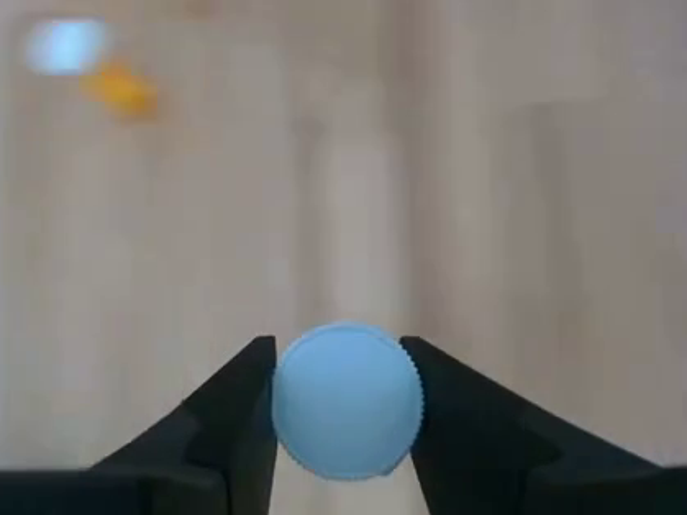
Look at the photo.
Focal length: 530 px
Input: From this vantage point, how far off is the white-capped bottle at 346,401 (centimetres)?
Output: 9.1 centimetres.
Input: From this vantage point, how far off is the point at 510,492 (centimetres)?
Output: 6.4 centimetres.
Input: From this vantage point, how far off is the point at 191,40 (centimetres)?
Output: 28.5 centimetres.
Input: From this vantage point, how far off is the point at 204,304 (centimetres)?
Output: 26.6 centimetres.
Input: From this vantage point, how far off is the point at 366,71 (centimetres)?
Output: 26.9 centimetres.
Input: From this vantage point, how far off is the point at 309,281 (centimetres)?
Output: 26.0 centimetres.
